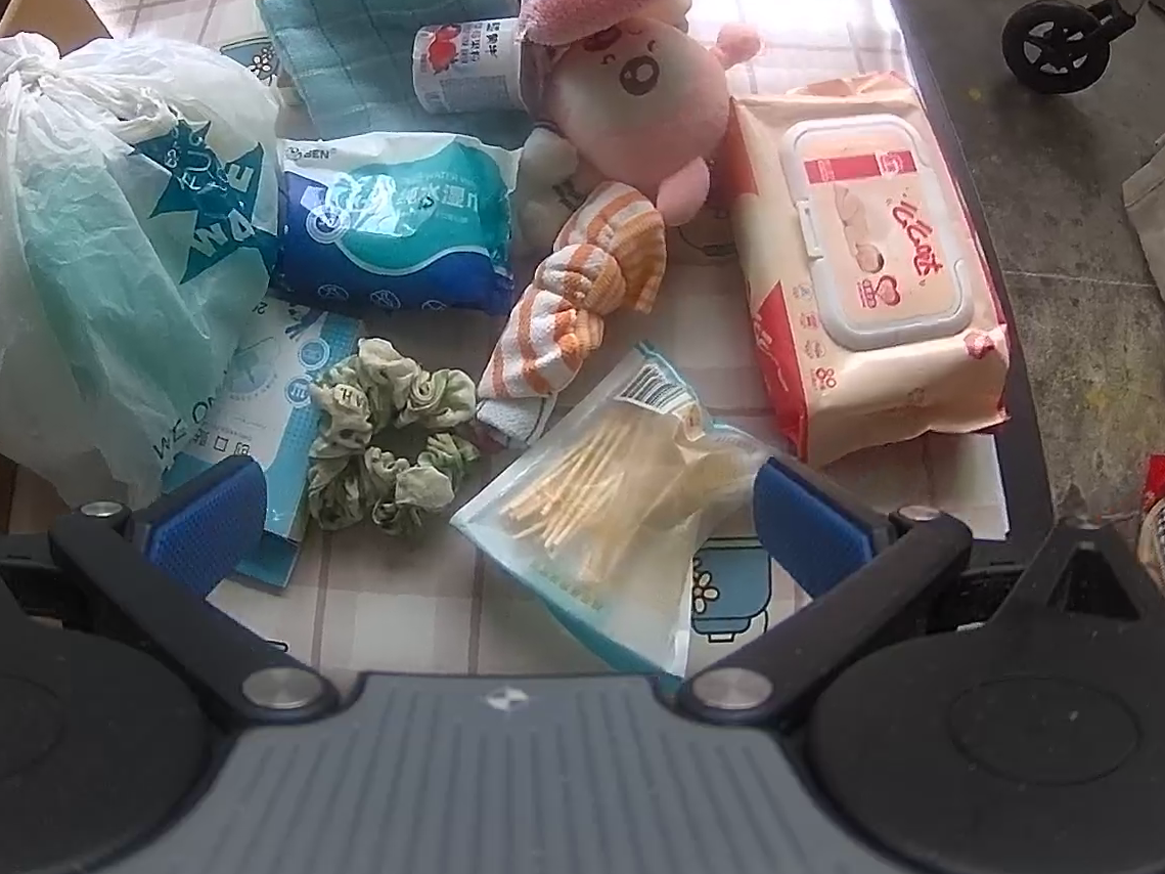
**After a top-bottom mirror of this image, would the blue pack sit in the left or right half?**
left

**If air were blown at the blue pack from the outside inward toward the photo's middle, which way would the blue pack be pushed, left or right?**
right

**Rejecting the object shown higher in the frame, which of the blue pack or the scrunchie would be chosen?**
the scrunchie

